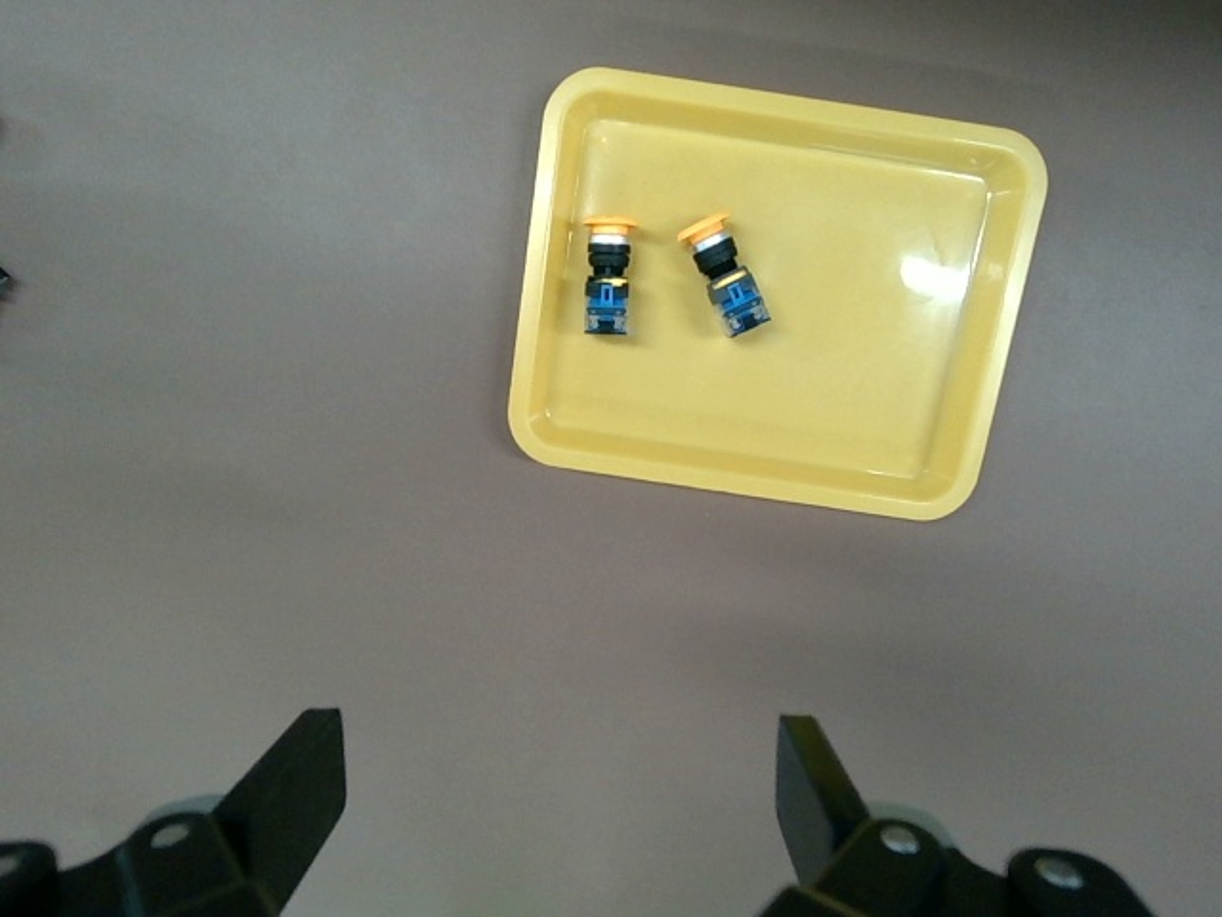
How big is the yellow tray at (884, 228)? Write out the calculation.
Real size ~ 33.1 cm
Opposite edges: (528, 259), (1011, 332)
Size in the image = sqrt((1011 - 528)**2 + (332 - 259)**2) = 488 px
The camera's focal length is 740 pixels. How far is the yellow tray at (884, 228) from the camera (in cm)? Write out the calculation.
Distance from the camera = focal length * real size / size in the image = 740 * 33.1 / 488 = 50.2 cm
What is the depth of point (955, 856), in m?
0.103
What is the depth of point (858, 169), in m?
0.504
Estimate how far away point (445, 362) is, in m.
0.540
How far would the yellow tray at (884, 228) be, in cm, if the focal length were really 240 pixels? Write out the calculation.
Distance from the camera = focal length * real size / size in the image = 240 * 33.1 / 488 = 16.3 cm
